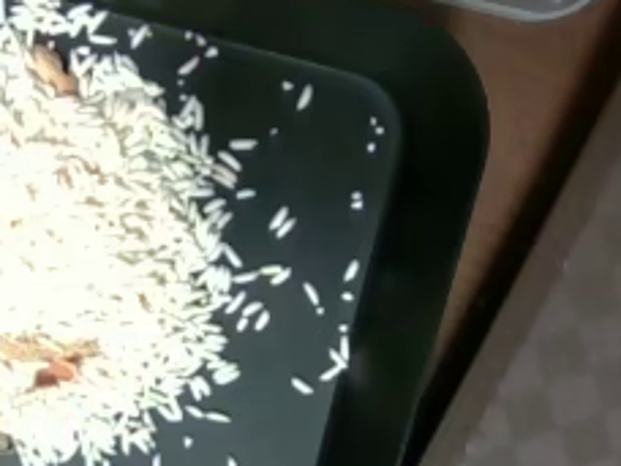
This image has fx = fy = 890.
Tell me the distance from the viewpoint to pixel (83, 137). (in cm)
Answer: Approximately 21.4 cm.
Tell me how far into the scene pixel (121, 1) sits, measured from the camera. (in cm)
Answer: Somewhere near 21.4 cm.
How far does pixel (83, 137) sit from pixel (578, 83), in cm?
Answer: approx 12.4 cm
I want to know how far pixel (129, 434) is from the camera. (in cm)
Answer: Depth: 22.3 cm.
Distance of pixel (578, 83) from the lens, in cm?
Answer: The depth is 22.9 cm.
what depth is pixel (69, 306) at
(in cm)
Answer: 21.6 cm from the camera.
